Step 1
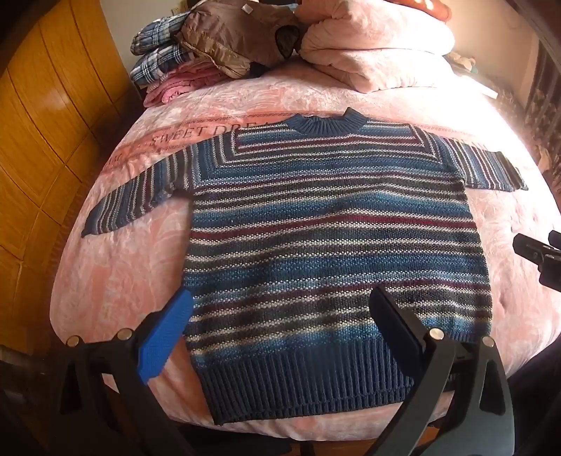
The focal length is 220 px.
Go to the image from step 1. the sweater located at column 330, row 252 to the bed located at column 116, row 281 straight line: 377 mm
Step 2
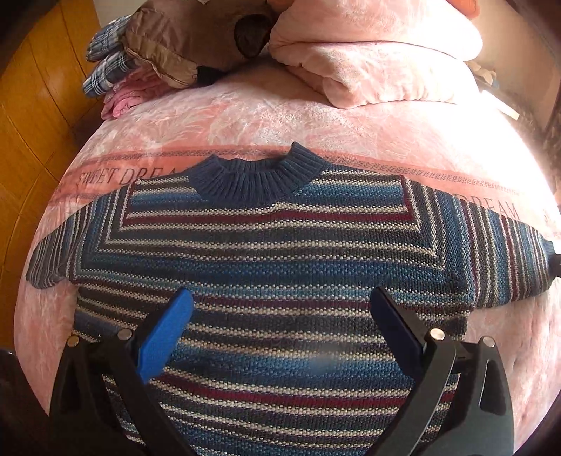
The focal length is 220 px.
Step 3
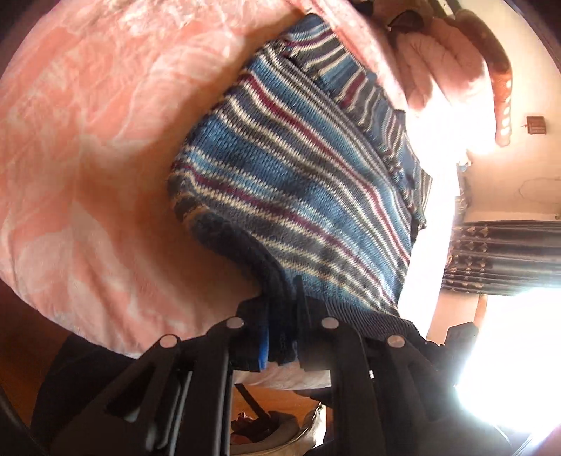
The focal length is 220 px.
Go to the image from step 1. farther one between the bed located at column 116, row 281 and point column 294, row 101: point column 294, row 101
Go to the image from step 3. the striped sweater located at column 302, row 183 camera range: 225 mm
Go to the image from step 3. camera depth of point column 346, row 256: 280 mm
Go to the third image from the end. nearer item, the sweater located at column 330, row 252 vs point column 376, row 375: point column 376, row 375
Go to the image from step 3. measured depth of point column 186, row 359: 64 mm
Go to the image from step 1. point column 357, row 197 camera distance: 316 mm
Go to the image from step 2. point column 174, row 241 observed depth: 244 mm
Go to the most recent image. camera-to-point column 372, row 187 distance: 304 mm
